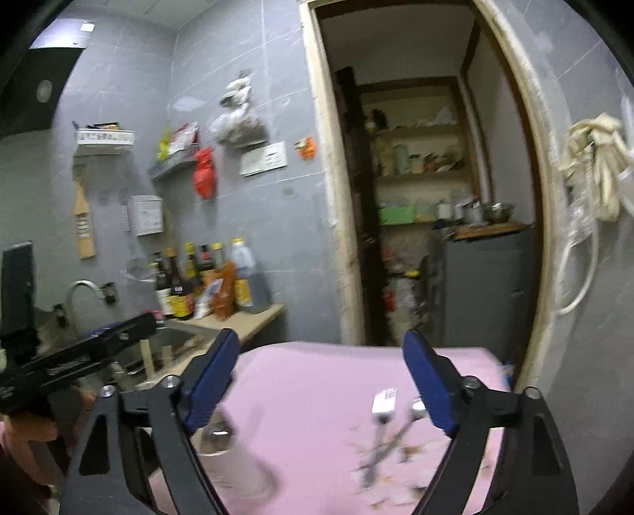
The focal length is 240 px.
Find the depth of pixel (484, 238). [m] 0.885
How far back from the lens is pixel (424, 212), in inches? 69.4
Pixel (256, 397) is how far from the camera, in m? 0.377
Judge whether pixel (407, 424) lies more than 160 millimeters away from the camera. Yep
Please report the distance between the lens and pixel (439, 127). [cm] 152.8
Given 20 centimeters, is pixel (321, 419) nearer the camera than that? Nope
